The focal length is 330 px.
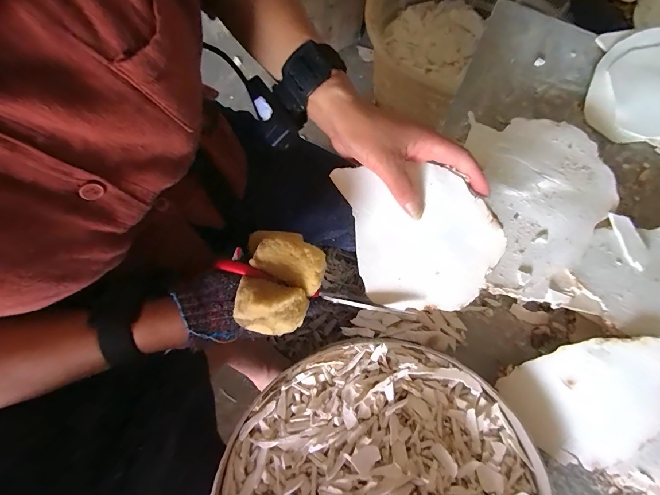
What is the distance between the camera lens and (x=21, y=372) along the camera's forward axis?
0.23 meters

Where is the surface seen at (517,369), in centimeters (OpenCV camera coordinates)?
(19.4, 12.6, 34.4)

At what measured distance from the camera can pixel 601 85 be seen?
0.42m

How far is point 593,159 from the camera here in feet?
1.22

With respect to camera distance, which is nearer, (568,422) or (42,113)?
(42,113)

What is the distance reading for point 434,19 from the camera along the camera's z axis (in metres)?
0.98

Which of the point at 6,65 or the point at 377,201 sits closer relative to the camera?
the point at 6,65

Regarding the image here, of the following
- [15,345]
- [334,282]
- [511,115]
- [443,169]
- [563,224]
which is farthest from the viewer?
[334,282]

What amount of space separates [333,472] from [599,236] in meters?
0.36

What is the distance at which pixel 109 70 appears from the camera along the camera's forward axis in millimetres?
183

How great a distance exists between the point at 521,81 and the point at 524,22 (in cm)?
8.9

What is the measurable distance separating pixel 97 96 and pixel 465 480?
0.42m

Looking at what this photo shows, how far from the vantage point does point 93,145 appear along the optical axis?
0.653 feet

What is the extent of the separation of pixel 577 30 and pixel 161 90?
21.15 inches

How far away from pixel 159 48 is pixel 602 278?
427mm

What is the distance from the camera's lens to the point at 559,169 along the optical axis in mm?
373

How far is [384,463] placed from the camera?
11.95 inches

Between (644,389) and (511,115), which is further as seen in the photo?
(511,115)

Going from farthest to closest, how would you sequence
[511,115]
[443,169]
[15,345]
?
[511,115] → [443,169] → [15,345]

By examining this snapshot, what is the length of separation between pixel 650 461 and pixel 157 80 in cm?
52.4

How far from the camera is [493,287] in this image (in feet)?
1.16

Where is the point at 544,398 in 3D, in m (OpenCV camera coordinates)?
(0.218, 0.154, 0.339)

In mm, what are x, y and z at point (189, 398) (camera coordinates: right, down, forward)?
(-175, 187, 414)
